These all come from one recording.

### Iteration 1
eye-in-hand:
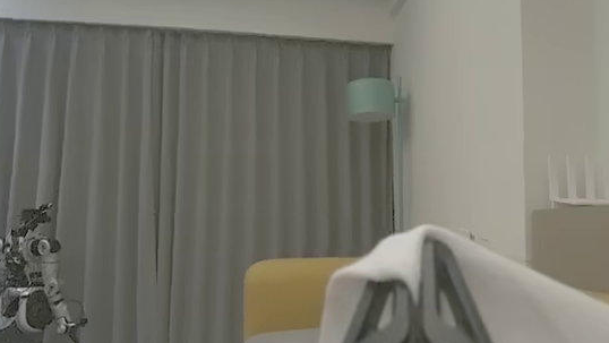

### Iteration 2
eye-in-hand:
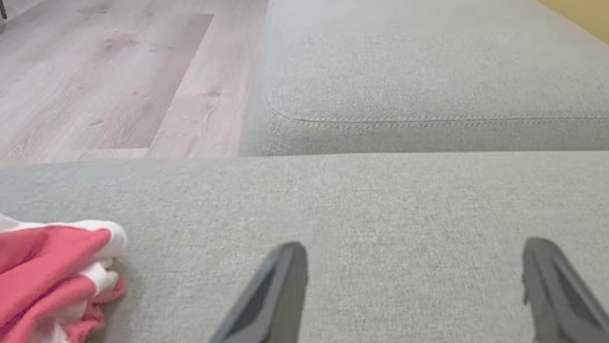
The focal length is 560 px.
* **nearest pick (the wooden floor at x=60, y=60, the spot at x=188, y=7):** the wooden floor at x=60, y=60
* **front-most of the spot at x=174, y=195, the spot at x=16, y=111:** the spot at x=174, y=195
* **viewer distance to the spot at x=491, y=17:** 0.85 m
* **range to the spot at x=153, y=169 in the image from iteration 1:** 3.59 m
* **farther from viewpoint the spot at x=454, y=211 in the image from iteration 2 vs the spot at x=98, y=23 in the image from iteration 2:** the spot at x=98, y=23 in the image from iteration 2
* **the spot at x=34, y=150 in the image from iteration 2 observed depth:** 1.30 m
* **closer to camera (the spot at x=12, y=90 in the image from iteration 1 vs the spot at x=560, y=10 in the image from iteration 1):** the spot at x=560, y=10 in the image from iteration 1
